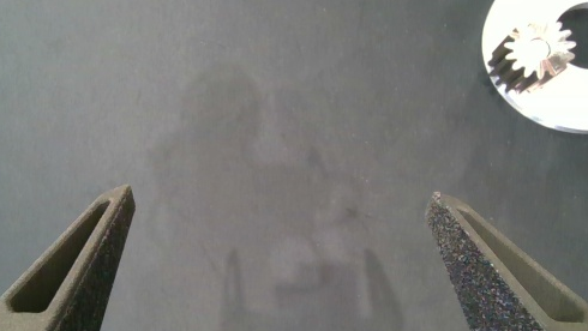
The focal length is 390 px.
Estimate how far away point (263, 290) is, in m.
0.295
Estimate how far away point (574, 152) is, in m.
0.273
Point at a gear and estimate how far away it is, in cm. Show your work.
Position in the image: (532, 56)
Edge pixels: (514, 30), (548, 79)
Apparent span = √((548 − 514)² + (79 − 30)²) = 60 px
Actual span ≈ 3.9 cm
Distance from the camera = focal length × actual span / apparent span = 390 × 3.9 / 60 = 25.4 cm
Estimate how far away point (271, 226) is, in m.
0.299
